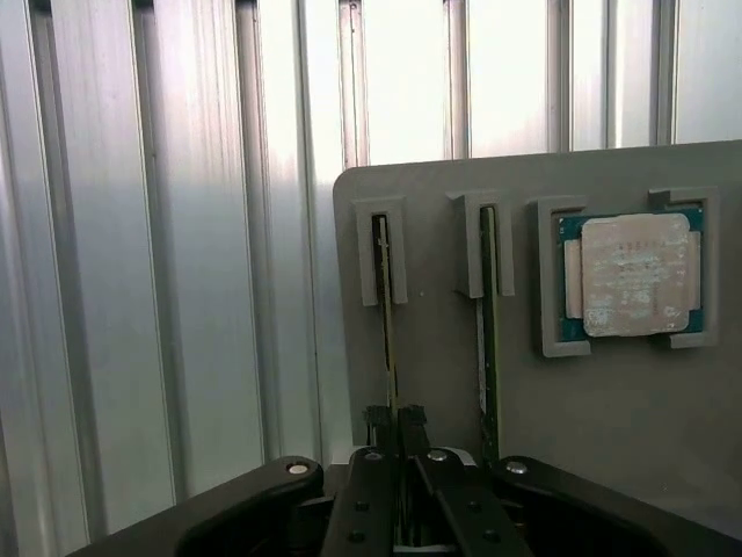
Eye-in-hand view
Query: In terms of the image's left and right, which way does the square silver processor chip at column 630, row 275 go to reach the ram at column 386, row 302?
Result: left
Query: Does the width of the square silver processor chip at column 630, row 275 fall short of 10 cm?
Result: yes
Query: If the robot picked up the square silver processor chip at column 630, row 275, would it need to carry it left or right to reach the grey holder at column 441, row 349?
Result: left
